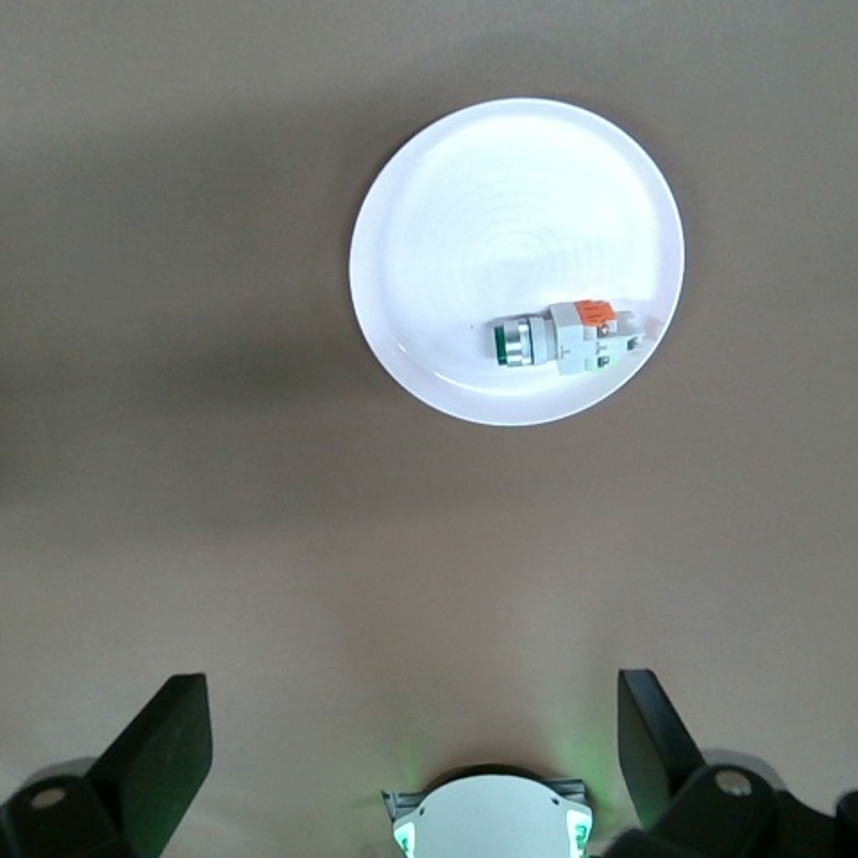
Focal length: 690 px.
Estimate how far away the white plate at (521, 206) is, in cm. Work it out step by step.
Real span ≈ 18.4 cm
Opposite edges: (351, 261), (681, 261)
Span in pixels = 681 − 351 = 330 px
Distance from the camera = focal length × real span / span in pixels = 690 × 18.4 / 330 = 38.5 cm
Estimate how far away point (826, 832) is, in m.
0.099
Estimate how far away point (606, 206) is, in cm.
37.7
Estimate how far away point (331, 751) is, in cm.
61.5
